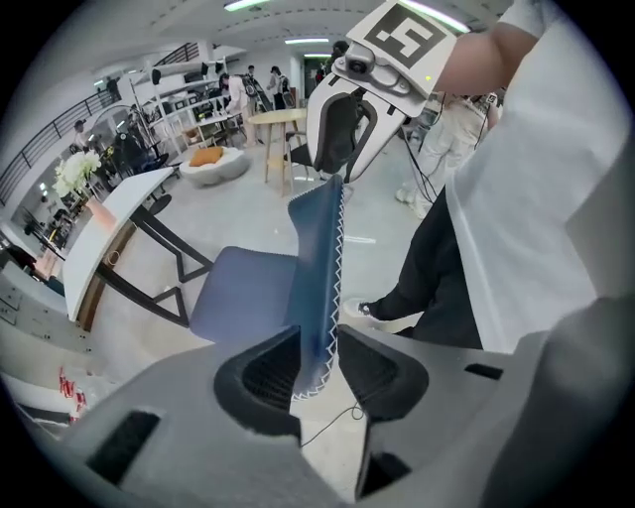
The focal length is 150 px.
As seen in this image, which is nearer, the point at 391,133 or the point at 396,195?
the point at 391,133

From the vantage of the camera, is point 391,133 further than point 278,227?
No

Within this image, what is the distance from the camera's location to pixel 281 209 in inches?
54.93

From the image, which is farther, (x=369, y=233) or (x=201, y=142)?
(x=201, y=142)

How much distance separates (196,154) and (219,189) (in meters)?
0.66

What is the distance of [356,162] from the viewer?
0.497 ft

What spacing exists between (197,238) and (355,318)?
58.92 inches

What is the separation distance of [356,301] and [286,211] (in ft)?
3.27

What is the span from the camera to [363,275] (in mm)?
1048

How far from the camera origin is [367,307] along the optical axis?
0.87 meters

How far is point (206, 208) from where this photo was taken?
1404 mm

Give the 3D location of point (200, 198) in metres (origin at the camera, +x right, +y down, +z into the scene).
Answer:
(-1.404, -0.636, 1.501)

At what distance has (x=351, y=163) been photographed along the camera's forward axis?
0.15 m

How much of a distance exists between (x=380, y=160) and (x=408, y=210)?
1258 millimetres

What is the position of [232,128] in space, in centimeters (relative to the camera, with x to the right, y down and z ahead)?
(-162.7, -238.6, 219.0)

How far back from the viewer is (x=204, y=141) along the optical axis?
1750 millimetres

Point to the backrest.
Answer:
(319, 259)

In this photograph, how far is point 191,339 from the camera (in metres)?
0.74
